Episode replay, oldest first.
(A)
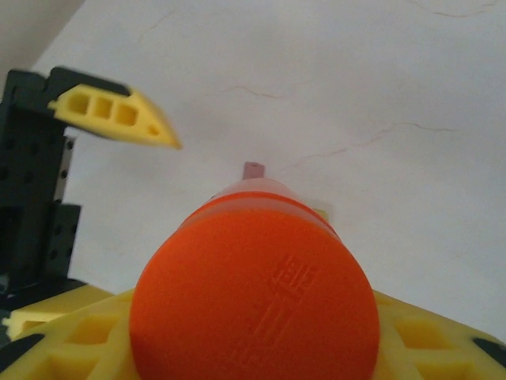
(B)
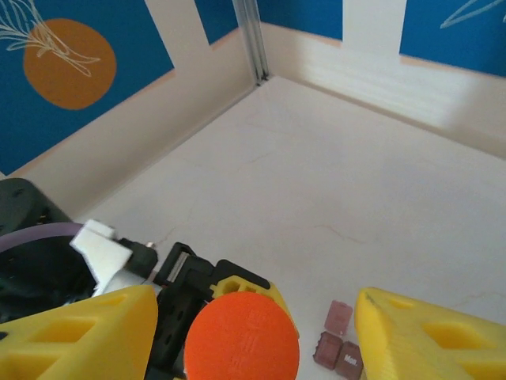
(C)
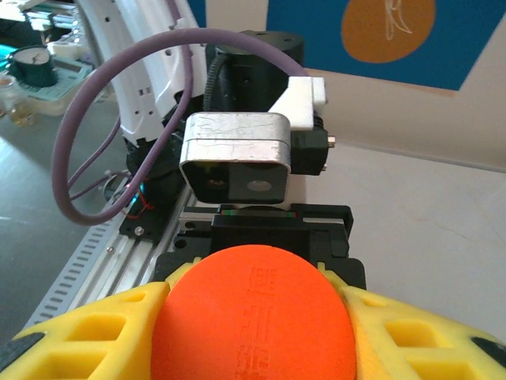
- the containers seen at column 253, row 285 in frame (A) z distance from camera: 6 cm
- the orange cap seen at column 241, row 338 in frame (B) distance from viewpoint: 13 cm
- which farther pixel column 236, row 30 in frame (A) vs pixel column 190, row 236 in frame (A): pixel column 236, row 30 in frame (A)
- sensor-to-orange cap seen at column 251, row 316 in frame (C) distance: 7 cm
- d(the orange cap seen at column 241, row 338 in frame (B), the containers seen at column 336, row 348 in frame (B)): 30 cm
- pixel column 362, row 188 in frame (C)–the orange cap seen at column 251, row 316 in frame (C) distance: 58 cm
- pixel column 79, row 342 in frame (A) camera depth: 6 cm
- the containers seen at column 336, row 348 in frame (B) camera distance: 38 cm
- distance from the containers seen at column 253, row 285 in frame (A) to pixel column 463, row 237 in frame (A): 38 cm
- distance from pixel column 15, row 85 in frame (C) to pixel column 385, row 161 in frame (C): 78 cm
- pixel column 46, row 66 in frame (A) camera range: 59 cm
